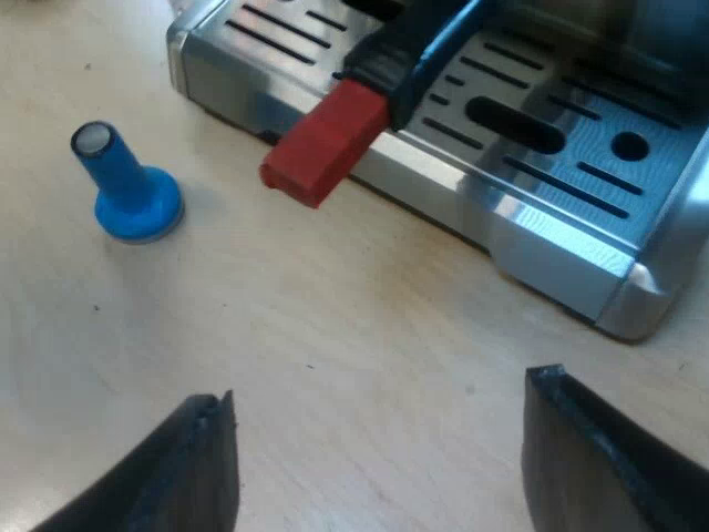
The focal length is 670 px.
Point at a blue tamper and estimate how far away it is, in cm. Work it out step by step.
Pixel: (124, 183)
Edge pixels: (71, 146), (170, 231)
Apparent size = sqrt((170 - 71)**2 + (231 - 146)**2) = 130 px
Real size ~ 7.3 cm
Distance from the camera = focal length * real size / apparent size = 670 * 7.3 / 130 = 37.6 cm
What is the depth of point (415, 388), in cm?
35.4
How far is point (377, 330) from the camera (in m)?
0.370
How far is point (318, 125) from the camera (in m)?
0.236
